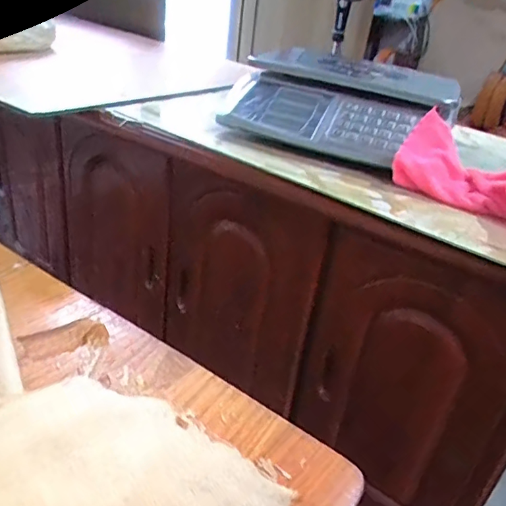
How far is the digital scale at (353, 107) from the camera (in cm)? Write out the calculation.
Edges: (251, 73), (454, 121)
Real size ≈ 34.6 cm
Apparent size = √((454 − 251)² + (121 − 73)²) = 209 px
Focal length ≈ 490 px
Distance from the camera = focal length × real size / apparent size = 490 × 34.6 / 209 = 81.1 cm
